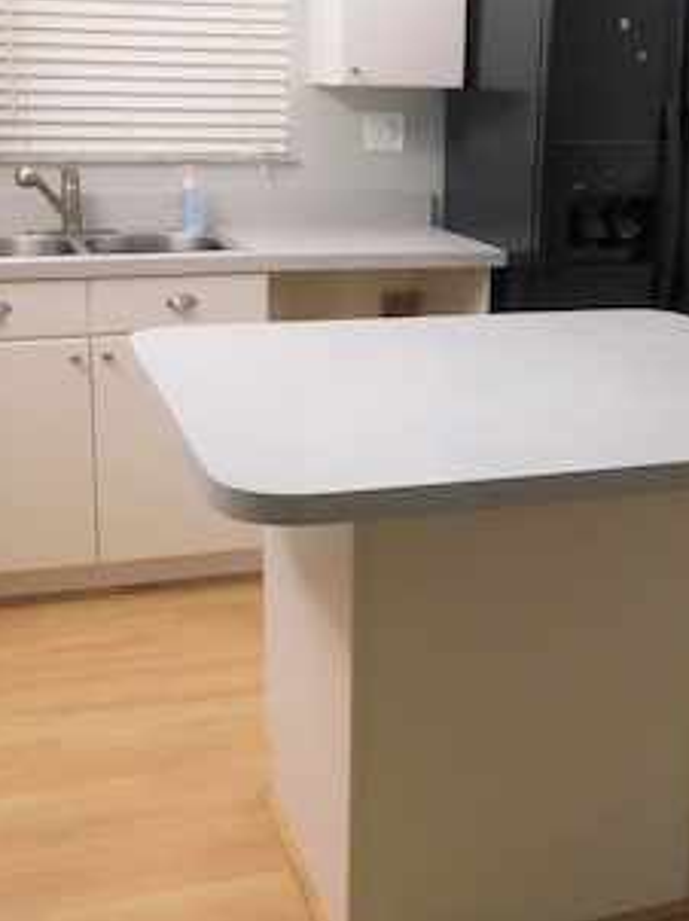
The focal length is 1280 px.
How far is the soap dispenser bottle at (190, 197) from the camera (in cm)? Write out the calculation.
Edge pixels: (194, 168), (191, 234)
Actual span: about 19.1 cm
Span in the image = sqrt((194 - 191)^2 + (234 - 168)^2) = 66 px
Depth = focal length * actual span / span in the image = 1280 * 19.1 / 66 = 370.4 cm
